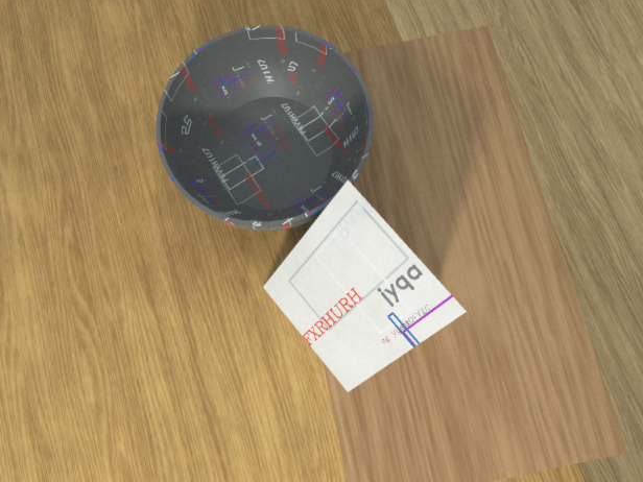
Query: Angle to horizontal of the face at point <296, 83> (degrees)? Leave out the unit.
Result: 50
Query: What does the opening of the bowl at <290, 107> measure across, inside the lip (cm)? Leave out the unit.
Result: 18.1
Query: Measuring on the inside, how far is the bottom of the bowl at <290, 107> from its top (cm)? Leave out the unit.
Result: 6.9
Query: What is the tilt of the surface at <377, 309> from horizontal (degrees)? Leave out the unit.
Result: 53
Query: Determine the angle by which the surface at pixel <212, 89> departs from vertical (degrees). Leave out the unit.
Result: 30
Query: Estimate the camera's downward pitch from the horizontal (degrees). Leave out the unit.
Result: 78
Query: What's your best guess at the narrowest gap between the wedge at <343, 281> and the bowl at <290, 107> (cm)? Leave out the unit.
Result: 0.5
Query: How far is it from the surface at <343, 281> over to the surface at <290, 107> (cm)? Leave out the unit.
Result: 20.3
